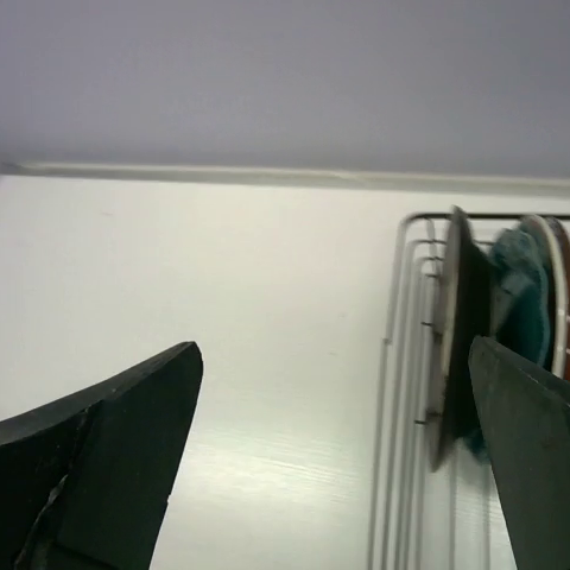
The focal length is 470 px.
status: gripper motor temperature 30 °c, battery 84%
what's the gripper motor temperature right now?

the gripper motor is at 30 °c.

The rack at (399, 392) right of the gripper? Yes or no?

Yes

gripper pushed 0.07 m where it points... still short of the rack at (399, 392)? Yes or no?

Yes

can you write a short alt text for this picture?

a gripper reaches toward a wire rack holding plates and a teal cloth-like item on a white surface.

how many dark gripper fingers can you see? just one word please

two

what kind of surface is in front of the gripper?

it's a plain white, slightly shiny surface.

